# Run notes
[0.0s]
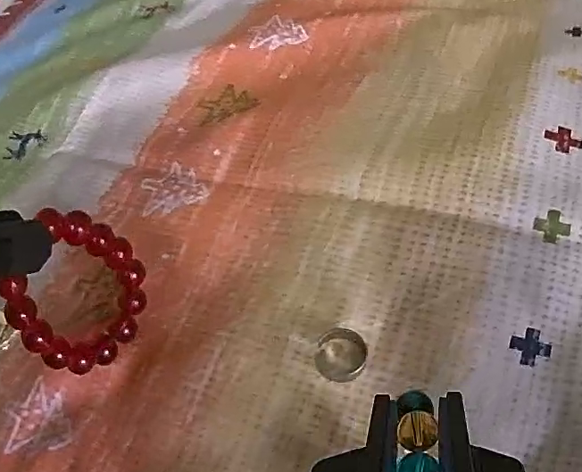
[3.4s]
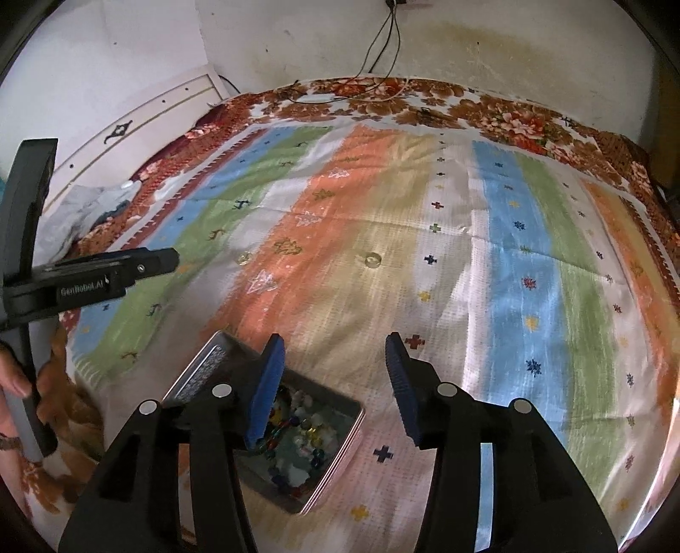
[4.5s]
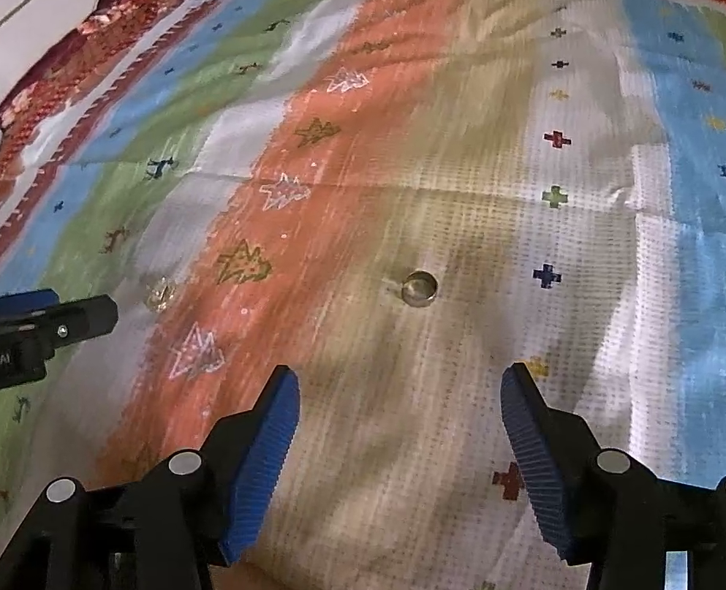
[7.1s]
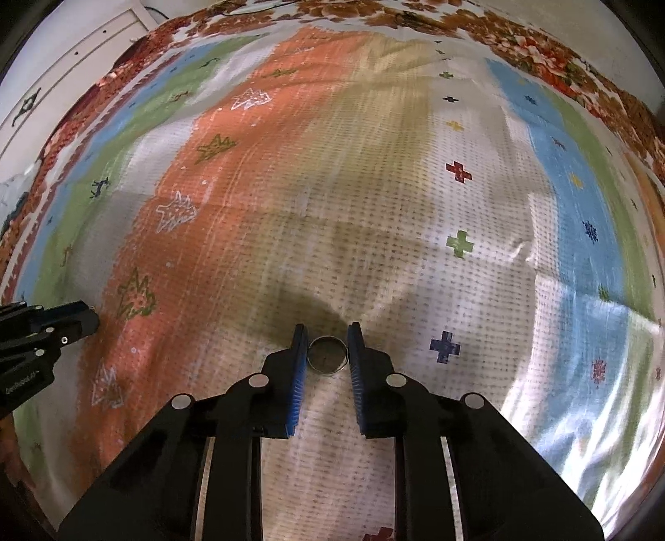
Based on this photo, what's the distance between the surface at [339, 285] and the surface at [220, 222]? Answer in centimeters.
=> 8.7 centimeters.
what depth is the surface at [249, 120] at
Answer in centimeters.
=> 18.9 centimeters.
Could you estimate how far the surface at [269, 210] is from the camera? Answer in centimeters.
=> 14.9 centimeters.
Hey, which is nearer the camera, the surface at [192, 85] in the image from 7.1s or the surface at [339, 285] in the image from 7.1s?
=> The surface at [339, 285] in the image from 7.1s.
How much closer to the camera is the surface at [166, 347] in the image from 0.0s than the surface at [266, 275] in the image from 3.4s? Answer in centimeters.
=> 9.4 centimeters.
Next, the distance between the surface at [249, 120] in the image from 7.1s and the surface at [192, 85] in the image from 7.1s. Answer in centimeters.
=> 17.8 centimeters.
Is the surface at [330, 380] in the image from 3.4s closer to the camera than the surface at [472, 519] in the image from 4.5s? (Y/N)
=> N.
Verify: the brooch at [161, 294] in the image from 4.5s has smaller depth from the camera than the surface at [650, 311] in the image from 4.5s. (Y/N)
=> N.
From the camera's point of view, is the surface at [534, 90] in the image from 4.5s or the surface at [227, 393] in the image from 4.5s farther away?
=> The surface at [534, 90] in the image from 4.5s.
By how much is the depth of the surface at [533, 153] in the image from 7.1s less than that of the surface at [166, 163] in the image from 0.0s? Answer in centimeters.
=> 14.7 centimeters.
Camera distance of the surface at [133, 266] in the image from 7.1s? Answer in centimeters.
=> 14.3 centimeters.
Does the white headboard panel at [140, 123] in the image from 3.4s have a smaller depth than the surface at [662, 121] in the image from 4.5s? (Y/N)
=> N.
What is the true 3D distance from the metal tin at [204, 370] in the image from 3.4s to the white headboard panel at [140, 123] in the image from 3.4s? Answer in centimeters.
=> 108.3 centimeters.
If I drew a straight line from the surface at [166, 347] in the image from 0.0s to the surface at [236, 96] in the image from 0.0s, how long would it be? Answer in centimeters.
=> 16.2 centimeters.
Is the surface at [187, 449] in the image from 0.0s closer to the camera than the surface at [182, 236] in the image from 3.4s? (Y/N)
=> Y.
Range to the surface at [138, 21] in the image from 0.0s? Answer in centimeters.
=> 42.2 centimeters.
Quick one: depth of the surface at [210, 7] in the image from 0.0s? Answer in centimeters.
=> 40.8 centimeters.
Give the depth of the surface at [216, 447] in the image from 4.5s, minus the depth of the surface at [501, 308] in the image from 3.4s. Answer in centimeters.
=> -17.4 centimeters.
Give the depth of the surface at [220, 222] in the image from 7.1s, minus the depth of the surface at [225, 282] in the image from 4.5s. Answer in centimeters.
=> -13.9 centimeters.
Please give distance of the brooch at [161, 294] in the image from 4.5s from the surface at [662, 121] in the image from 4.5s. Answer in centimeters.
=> 39.7 centimeters.
